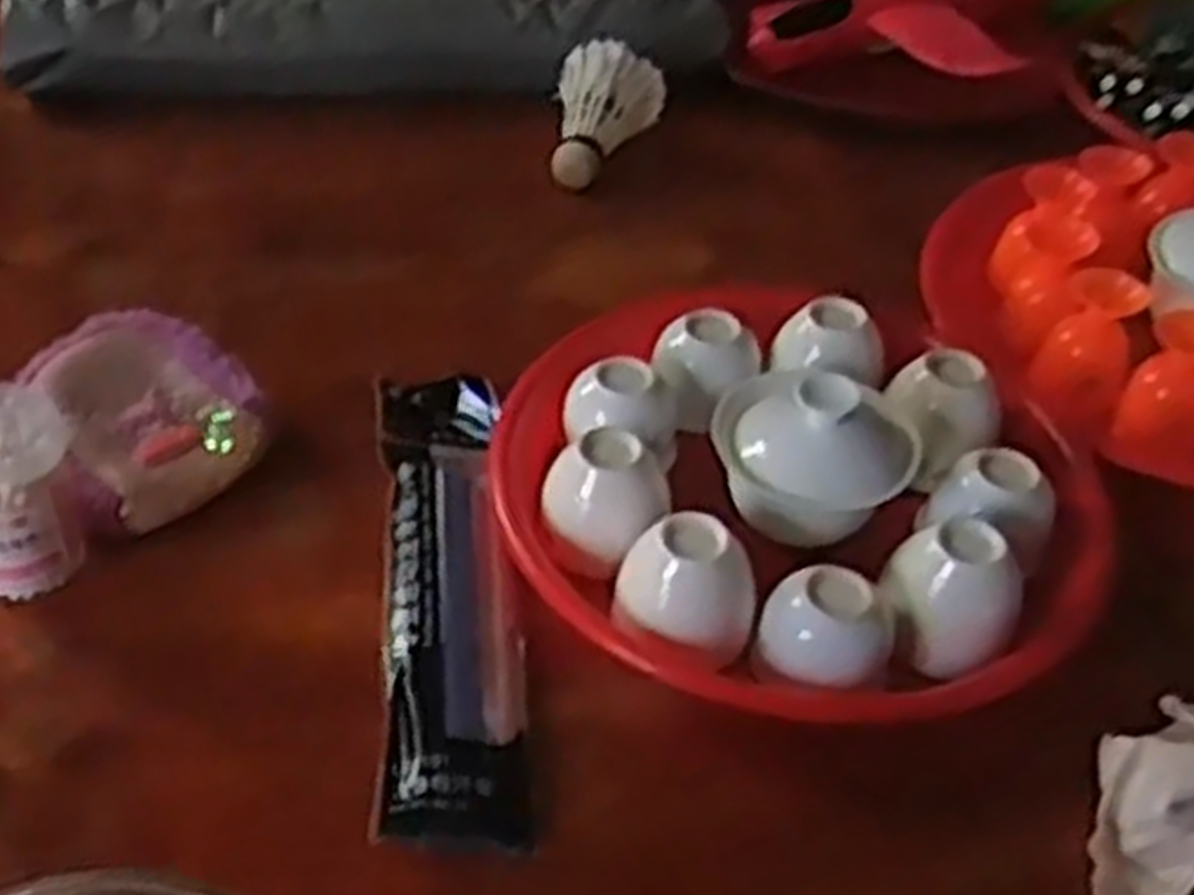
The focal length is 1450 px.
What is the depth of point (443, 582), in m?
0.588
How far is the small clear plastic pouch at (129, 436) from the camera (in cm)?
65.3
